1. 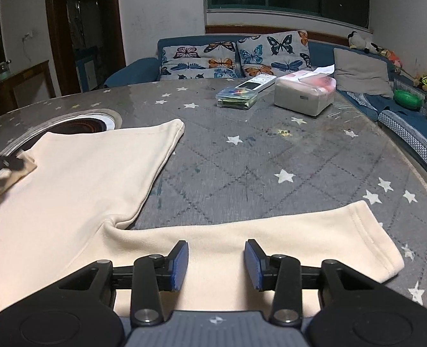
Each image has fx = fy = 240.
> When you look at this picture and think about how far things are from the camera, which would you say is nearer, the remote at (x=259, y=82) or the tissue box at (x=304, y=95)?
The tissue box.
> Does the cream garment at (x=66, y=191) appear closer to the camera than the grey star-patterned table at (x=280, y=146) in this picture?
Yes.
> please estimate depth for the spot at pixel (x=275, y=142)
30.8 centimeters.
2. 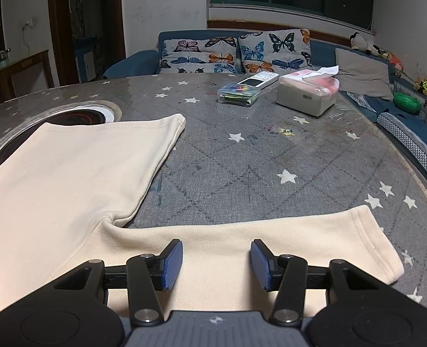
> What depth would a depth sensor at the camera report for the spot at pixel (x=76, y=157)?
27.1 centimeters.
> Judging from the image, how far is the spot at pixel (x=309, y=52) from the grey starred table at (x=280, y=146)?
188.0 centimeters.
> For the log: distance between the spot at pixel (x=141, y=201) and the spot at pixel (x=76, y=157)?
13.8 centimeters.
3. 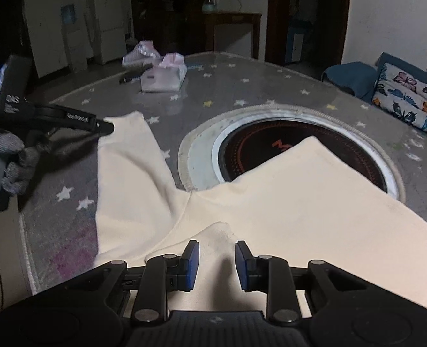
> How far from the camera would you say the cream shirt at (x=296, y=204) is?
23.4 centimeters.
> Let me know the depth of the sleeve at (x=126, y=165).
27.8 centimeters.
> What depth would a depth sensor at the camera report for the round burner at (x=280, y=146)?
32.7 centimeters.
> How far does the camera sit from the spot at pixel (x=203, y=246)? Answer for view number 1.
16.5 centimeters.
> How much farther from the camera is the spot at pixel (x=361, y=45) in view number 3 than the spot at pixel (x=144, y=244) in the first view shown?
137.9 centimeters.
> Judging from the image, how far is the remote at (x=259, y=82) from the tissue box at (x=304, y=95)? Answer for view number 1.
16.7 centimeters.
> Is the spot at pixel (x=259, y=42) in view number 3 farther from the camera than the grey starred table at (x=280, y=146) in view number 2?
Yes.
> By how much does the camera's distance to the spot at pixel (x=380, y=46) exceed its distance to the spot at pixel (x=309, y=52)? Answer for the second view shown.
35.2 centimeters.
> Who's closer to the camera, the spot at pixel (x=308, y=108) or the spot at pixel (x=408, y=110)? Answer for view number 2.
The spot at pixel (x=308, y=108).
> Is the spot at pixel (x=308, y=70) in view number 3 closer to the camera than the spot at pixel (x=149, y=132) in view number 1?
No.
